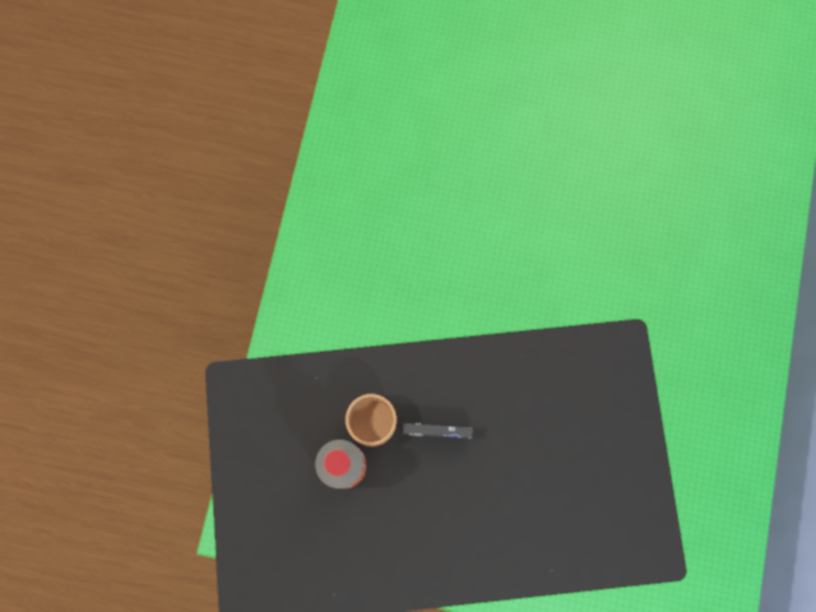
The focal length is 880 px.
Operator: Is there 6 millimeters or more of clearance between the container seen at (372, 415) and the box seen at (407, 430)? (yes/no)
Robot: Yes.
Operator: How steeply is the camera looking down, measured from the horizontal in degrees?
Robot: 78°.
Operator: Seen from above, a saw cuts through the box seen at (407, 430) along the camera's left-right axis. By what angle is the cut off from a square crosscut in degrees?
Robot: 87°.
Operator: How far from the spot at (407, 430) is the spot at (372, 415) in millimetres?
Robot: 56 millimeters.
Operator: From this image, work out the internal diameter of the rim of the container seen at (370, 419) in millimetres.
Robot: 58 millimeters.
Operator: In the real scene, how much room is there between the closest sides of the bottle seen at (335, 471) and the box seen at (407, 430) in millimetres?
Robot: 57 millimeters.
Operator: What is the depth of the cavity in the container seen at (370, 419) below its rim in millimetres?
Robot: 44 millimeters.
